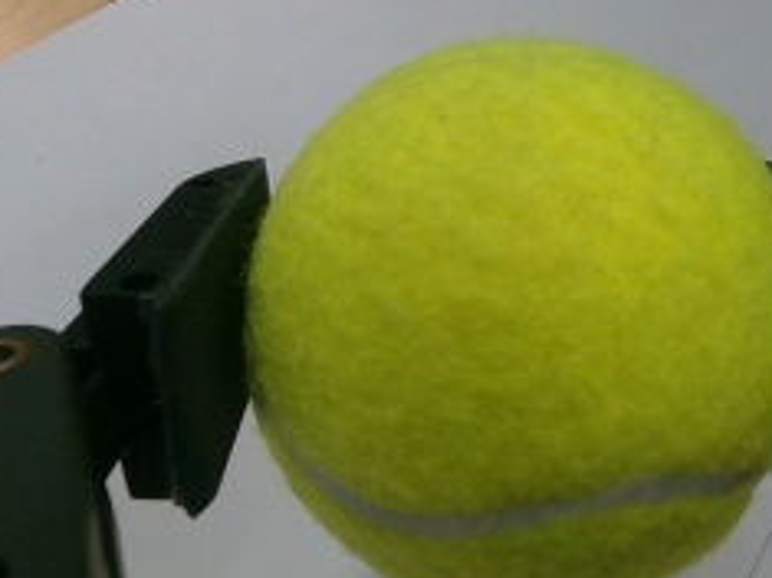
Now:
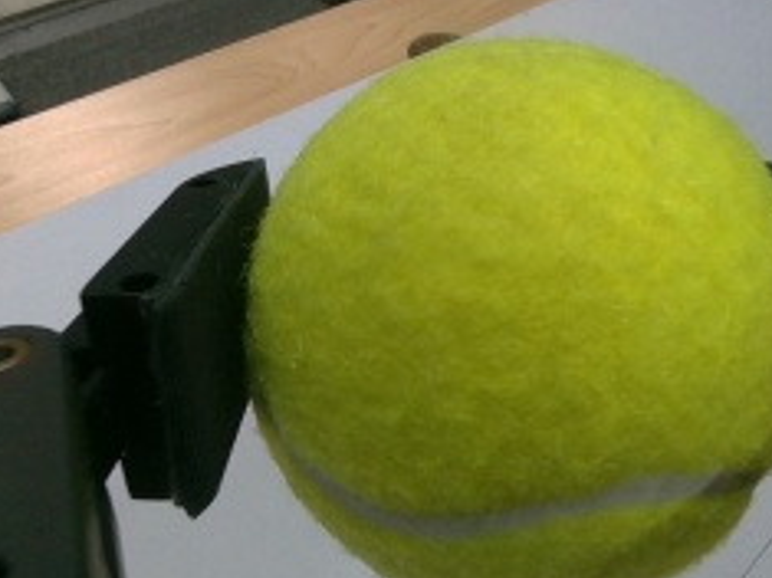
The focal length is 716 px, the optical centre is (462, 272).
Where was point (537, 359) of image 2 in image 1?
moved
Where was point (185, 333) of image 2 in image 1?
on the gripper
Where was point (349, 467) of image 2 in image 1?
on the gripper
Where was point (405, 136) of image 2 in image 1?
moved
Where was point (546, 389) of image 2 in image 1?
moved
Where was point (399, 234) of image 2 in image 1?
moved
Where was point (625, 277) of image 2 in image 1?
moved
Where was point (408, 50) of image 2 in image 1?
out of view
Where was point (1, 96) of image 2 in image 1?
out of view
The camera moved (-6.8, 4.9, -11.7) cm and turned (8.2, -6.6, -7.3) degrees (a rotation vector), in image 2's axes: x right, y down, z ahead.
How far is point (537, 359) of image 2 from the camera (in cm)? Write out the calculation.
In image 1: it moved, so can't triangulate
Depth by eye ≈ 7.0 cm
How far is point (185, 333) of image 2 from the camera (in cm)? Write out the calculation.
In image 1: it moves with the camera, so can't triangulate
Depth by eye ≈ 7.8 cm
